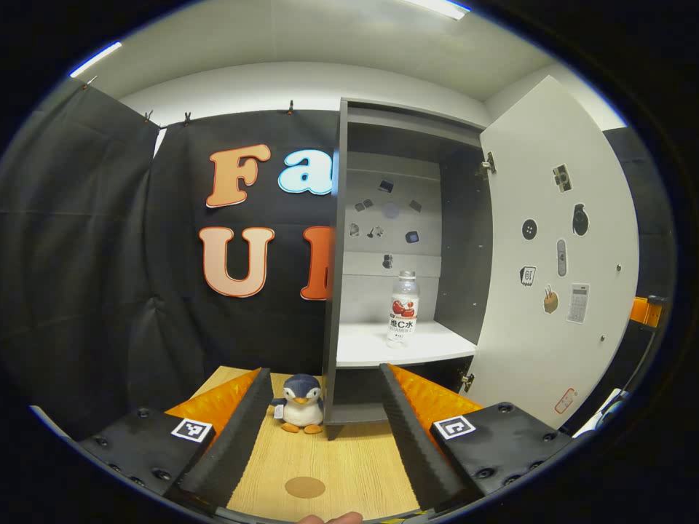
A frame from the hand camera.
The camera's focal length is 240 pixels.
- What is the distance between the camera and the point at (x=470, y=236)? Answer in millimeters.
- 573 millimeters
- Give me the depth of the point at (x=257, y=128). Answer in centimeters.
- 85.2 centimeters
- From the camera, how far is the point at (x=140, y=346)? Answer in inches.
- 23.4 inches
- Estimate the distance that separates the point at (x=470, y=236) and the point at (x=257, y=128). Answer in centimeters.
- 101.3 centimeters
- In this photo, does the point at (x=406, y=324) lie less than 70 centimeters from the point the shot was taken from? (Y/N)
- Y
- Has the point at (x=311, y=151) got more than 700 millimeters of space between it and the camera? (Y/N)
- Y
